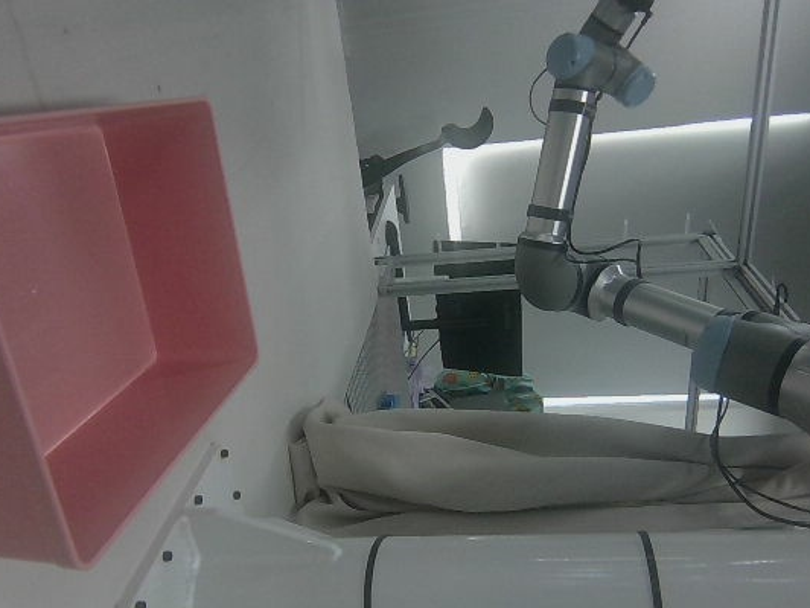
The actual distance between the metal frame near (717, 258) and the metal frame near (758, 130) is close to 43.2 centimetres.
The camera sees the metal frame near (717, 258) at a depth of 187.4 centimetres.
